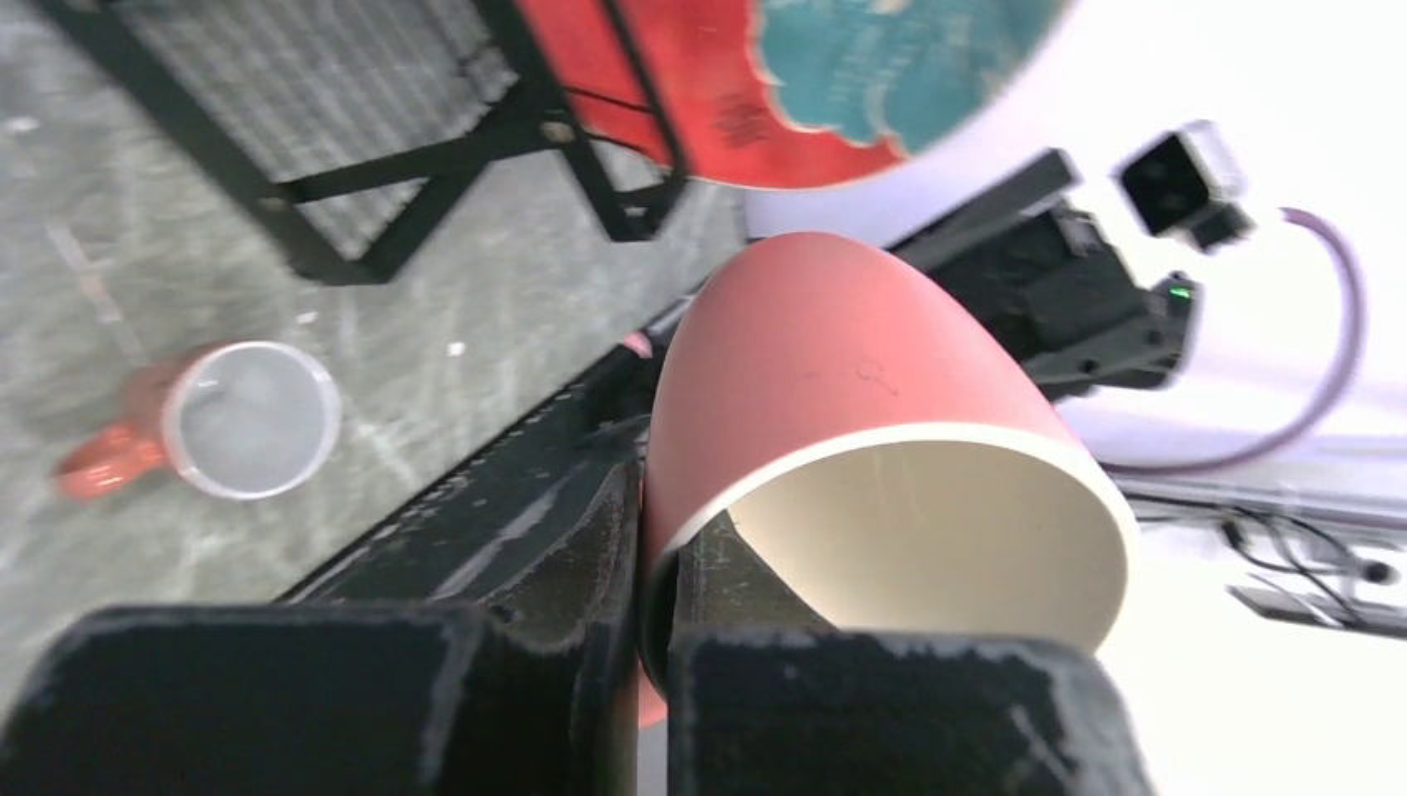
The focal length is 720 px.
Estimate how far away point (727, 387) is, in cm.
12.1
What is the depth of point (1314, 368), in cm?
71.9
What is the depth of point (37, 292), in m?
0.31
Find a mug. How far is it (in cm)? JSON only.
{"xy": [231, 410], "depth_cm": 35.4}
